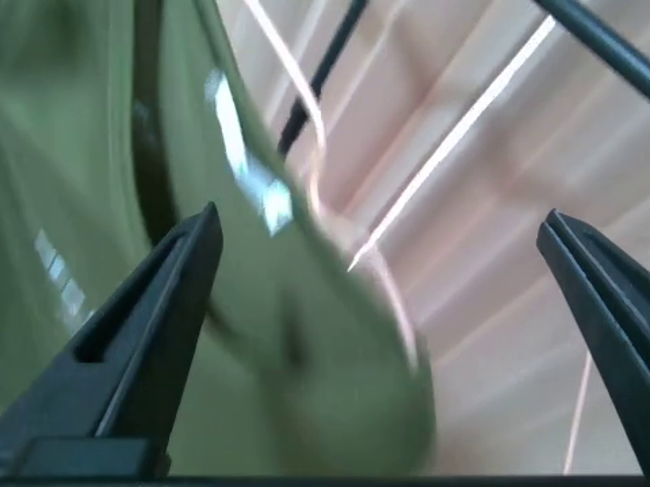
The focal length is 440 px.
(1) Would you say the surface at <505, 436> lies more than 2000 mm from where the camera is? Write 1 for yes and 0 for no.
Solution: 0
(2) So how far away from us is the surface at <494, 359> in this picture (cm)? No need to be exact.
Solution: 76
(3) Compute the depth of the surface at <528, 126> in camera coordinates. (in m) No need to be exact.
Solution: 0.58
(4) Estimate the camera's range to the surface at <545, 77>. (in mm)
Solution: 546
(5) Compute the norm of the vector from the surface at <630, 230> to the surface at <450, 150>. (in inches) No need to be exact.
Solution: 11
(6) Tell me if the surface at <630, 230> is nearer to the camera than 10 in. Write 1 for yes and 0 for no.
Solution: 0
